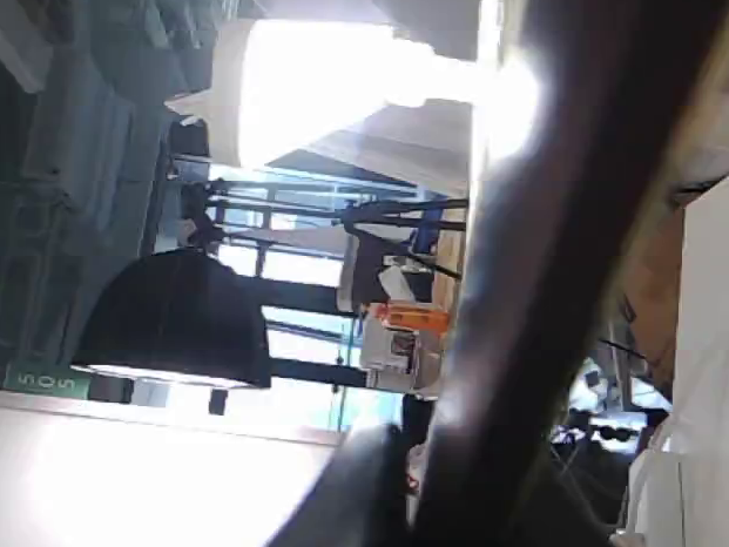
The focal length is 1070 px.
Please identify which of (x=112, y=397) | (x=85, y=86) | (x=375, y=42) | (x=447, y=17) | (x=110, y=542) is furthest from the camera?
(x=85, y=86)

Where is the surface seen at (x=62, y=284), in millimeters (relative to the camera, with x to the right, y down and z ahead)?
(-1592, 56, 5784)

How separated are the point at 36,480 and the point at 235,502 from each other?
768 millimetres

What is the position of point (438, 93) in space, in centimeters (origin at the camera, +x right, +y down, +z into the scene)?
(3.5, -8.5, 49.6)

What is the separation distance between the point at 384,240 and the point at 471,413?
129.89 inches

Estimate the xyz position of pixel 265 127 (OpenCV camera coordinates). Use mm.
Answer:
(-26, -39, 287)

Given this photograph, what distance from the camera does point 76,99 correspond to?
5859mm

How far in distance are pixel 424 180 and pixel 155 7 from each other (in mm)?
3811

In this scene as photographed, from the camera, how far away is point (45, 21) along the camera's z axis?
549.8 centimetres

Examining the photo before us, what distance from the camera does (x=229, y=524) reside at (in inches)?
164.42

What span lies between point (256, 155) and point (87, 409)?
429.1cm

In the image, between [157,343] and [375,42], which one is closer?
[375,42]

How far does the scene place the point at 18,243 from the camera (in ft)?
18.392

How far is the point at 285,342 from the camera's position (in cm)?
480.3

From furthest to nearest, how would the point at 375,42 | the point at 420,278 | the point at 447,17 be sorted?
the point at 420,278, the point at 447,17, the point at 375,42

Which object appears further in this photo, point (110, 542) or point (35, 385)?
point (35, 385)

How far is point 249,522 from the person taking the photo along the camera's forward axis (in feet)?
13.692

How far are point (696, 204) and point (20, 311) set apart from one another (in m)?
4.980

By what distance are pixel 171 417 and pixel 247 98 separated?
166.36 inches

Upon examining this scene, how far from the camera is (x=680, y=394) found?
3.262ft

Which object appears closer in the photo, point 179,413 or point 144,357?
point 144,357

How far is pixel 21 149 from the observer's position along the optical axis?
5.576 metres

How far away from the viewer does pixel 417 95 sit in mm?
496
